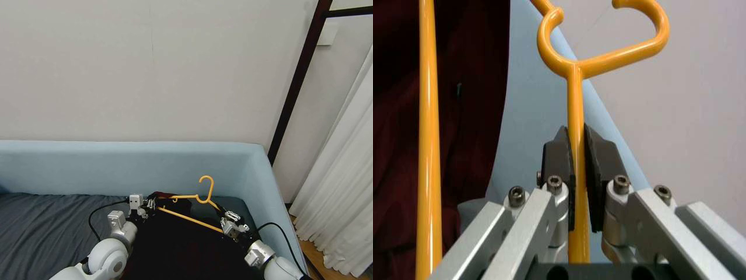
**Tell me the depth offset from the yellow rod at (575, 105) to the spot at (538, 134).**
440 mm.

**what depth is the spot at (687, 141) at**
539 mm.

**distance from camera to the spot at (690, 68)?**
526 mm.

**Calculate the distance from the spot at (680, 89) to the yellow rod at (575, 105).**
537 mm.

**How far off is the spot at (687, 141) from the spot at (686, 154)?**
27 mm.

**what depth is the spot at (685, 27) at**
526 mm.

**In the actual world, the spot at (534, 61) is how far from the spot at (690, 68)?**
453 mm.

**depth from camera for the spot at (680, 89)**
538 mm.

